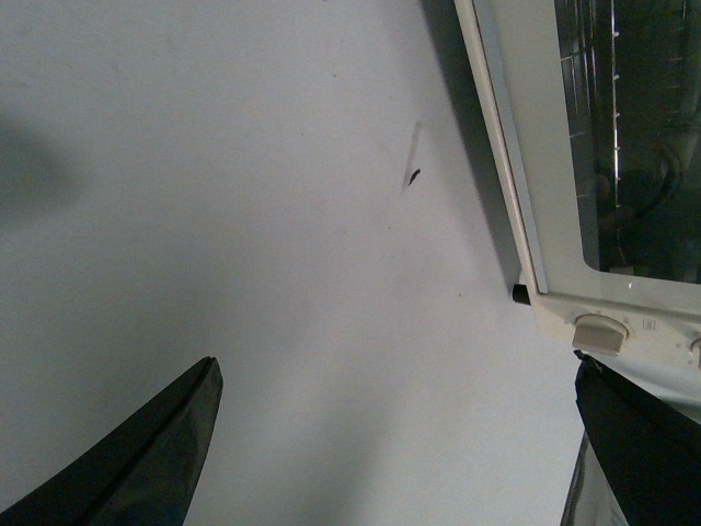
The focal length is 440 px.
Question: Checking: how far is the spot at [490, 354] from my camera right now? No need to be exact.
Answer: 14 in

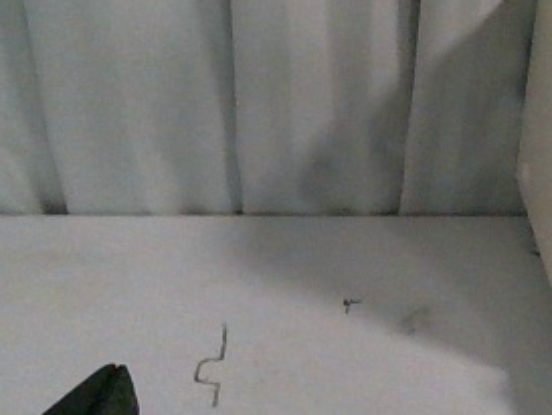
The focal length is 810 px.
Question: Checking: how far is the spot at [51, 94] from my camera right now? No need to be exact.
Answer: 22 in

